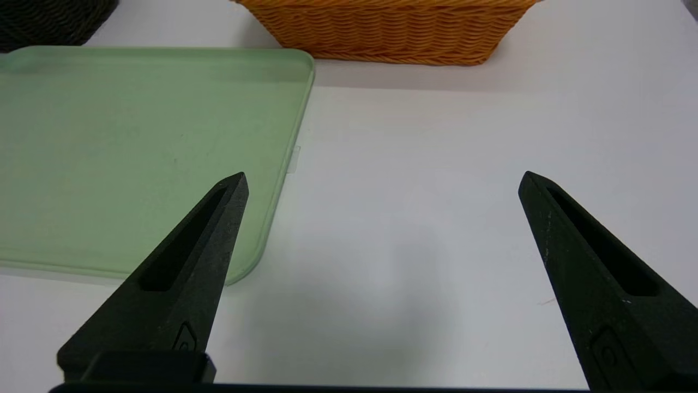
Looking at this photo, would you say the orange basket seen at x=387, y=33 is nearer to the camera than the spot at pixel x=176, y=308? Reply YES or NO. NO
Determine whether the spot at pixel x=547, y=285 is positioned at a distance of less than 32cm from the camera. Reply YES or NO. YES
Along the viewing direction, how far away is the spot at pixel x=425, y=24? 32.0cm
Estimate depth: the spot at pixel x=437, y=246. 25.2cm
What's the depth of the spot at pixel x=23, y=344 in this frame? 22.9cm
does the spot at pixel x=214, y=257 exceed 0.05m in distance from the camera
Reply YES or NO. YES
